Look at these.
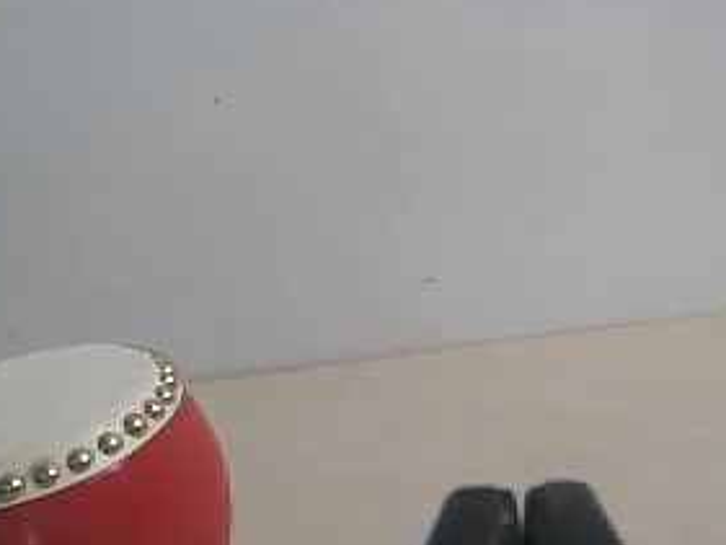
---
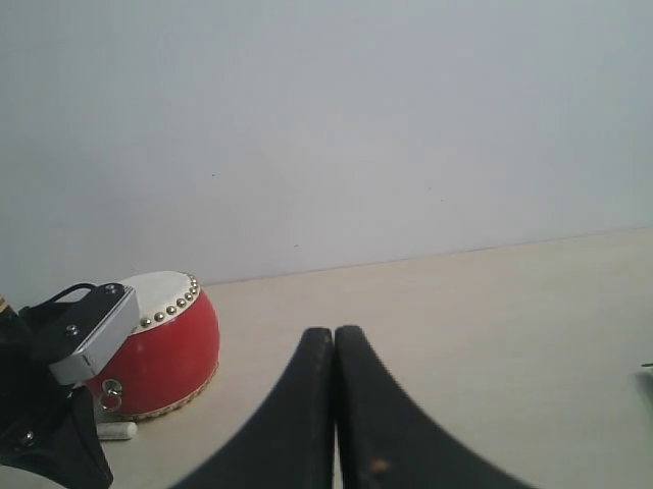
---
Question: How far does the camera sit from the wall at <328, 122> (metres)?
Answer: 0.625

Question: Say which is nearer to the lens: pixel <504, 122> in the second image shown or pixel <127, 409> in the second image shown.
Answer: pixel <127, 409> in the second image shown

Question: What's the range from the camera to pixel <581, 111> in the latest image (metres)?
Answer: 0.612

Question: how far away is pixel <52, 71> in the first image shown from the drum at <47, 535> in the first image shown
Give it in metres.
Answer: 0.285

